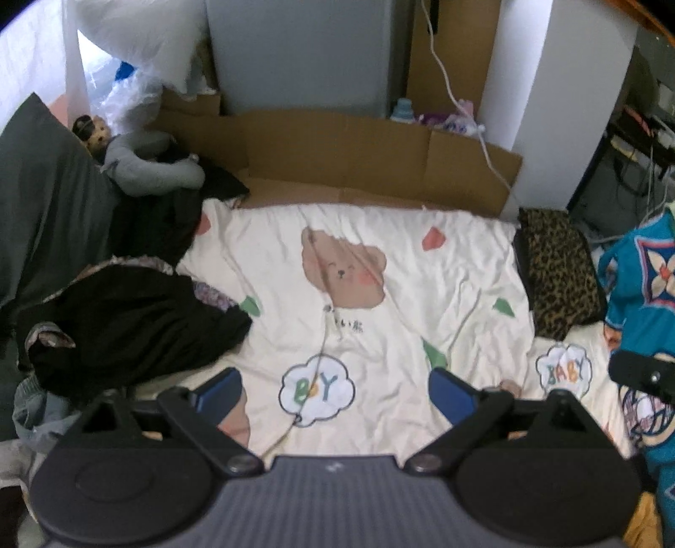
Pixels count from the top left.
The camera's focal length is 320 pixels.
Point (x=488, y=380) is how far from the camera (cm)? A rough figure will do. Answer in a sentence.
I'd estimate 52cm.
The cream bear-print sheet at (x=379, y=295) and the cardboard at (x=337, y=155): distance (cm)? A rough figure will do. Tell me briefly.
39cm
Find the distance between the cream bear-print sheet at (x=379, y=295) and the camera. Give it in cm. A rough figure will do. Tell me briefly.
62cm or so.
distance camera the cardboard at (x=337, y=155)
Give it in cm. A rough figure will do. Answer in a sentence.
I'd say 74cm.
